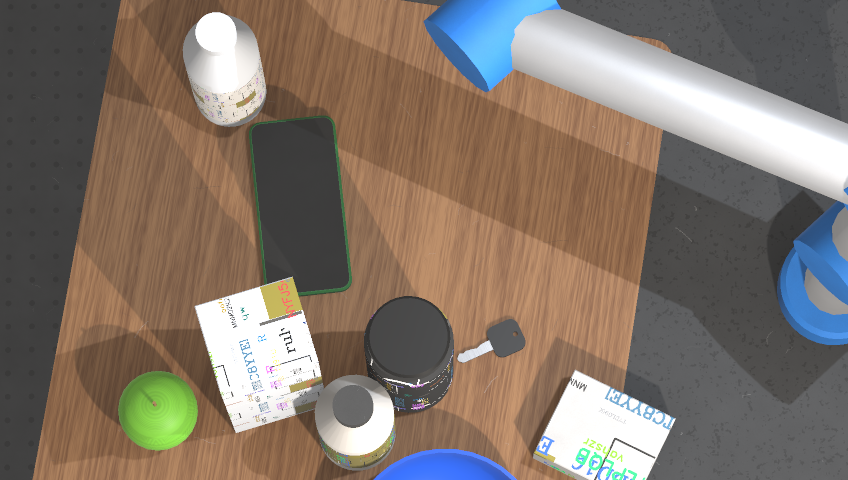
A string stretched from the box at (261, 354) to the phone at (300, 204) would measure 25 centimetres.
The phone at (300, 204) lies at roughly 276 centimetres from the camera.
The box at (261, 354) lies at roughly 254 centimetres from the camera.
